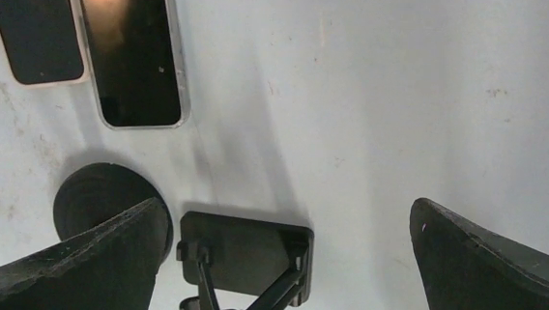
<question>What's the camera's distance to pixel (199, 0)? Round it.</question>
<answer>Close to 30 cm.</answer>
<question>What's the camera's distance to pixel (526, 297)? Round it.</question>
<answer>Close to 7 cm.</answer>
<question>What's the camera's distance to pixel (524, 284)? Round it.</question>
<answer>Close to 8 cm.</answer>
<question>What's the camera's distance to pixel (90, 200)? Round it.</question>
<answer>Close to 36 cm.</answer>
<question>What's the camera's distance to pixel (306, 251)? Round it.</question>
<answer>Close to 33 cm.</answer>
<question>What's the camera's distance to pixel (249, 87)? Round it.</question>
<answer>Close to 31 cm.</answer>
